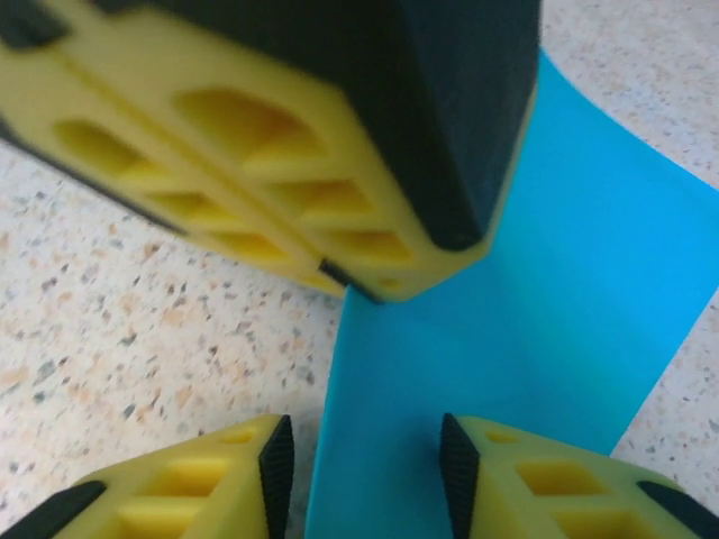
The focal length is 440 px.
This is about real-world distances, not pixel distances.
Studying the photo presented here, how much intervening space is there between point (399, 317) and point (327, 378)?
27 mm

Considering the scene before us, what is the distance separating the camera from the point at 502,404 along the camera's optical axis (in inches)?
4.87

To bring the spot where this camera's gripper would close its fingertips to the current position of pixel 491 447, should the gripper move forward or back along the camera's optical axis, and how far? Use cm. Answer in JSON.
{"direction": "back", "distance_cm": 2.0}

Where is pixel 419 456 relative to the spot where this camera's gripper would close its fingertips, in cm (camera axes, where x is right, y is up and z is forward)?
(1.4, -1.2, 1.9)

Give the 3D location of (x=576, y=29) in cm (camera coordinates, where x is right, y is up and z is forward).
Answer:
(11.3, 12.8, 22.8)

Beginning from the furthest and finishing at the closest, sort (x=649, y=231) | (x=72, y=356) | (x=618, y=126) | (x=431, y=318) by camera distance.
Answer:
(x=618, y=126) → (x=649, y=231) → (x=431, y=318) → (x=72, y=356)

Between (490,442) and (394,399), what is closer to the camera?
(490,442)

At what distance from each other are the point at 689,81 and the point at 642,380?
0.617ft

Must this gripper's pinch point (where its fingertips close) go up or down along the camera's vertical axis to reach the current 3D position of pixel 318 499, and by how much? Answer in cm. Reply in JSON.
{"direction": "down", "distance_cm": 1.8}

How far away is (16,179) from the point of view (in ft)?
0.384

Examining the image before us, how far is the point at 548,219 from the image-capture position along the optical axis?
0.160m

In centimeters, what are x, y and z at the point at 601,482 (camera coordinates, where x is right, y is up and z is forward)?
(3.4, -3.0, 6.2)

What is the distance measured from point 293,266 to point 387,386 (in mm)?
57

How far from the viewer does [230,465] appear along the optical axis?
0.068 metres

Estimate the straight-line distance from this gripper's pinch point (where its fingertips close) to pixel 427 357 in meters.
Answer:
0.038

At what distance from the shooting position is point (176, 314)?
0.114 meters

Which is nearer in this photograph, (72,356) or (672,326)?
(72,356)

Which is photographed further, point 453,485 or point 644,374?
point 644,374

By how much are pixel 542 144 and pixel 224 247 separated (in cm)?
15.1

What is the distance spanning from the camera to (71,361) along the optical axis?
0.337 feet

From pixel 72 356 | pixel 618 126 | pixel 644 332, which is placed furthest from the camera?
pixel 618 126

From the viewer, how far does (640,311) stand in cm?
15.5

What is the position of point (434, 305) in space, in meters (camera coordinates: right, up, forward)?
(0.022, -0.010, 0.133)

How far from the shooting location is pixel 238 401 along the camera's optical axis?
0.109 meters

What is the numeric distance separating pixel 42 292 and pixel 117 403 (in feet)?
0.112

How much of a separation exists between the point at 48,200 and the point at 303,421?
90 mm

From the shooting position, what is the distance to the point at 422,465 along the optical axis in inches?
4.38
